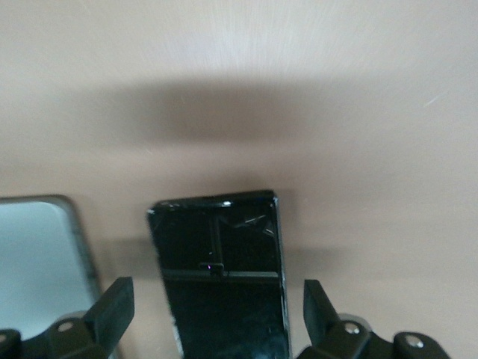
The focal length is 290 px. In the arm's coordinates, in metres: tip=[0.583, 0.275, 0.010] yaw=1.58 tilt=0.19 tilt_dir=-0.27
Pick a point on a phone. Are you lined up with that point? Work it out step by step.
Phone: pixel (220, 255)
Where the gripper would land: (222, 282)
Error right in the image ≈ 0.000 m
Error up in the image ≈ 0.018 m
Image right, in the arm's axes = (cos(yaw), sin(yaw)) = (cos(1.58), sin(1.58)) = (-0.009, 1.000)
Image up, in the arm's axes = (-sin(yaw), cos(yaw)) = (-1.000, -0.009)
Move = error right * image right + error up * image up = 0.000 * (-0.009, 1.000) + 0.018 * (-1.000, -0.009) = (-0.018, 0.000) m
New position = tip + move = (0.583, 0.275) + (-0.018, 0.000) = (0.565, 0.275) m
Length of the move = sqrt((-0.018)^2 + 0.000^2) = 0.018 m
Lined up (within 0.02 m)? 0.018 < 0.02, so yes
